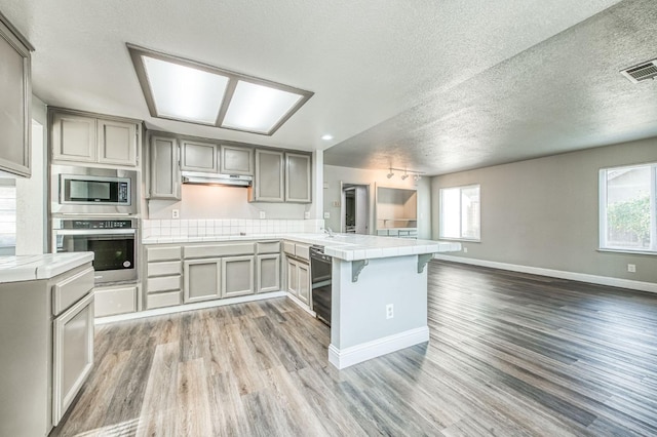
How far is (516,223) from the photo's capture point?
581cm

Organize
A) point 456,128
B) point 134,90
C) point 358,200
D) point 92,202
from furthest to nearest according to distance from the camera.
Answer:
1. point 358,200
2. point 456,128
3. point 92,202
4. point 134,90

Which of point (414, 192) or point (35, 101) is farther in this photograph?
point (414, 192)

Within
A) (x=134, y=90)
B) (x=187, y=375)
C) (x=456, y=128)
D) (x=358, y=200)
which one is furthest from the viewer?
(x=358, y=200)

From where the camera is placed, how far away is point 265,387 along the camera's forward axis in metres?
1.80

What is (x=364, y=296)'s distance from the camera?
2133mm

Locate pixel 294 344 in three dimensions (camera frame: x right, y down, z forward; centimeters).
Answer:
(-31, 114, 240)

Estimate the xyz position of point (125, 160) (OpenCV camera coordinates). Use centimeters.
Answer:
(-226, -65, 295)

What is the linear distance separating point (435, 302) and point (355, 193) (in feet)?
12.5

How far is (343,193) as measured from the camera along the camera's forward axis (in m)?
6.47

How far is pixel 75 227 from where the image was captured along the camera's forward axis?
8.84 ft

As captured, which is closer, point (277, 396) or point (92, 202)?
point (277, 396)

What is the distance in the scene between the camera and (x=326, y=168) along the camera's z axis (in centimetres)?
634

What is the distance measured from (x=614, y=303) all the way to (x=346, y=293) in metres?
4.05

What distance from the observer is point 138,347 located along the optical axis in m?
2.35

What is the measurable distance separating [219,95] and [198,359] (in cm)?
228

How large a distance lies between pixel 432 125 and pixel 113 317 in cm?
450

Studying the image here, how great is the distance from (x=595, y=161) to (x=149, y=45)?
653 cm

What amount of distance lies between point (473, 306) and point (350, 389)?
2457 millimetres

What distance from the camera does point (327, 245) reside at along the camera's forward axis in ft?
7.89

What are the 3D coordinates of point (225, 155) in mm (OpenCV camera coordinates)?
(-1445, -884, 3711)

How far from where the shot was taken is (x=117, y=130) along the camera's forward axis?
2.92 meters

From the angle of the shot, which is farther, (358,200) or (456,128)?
(358,200)
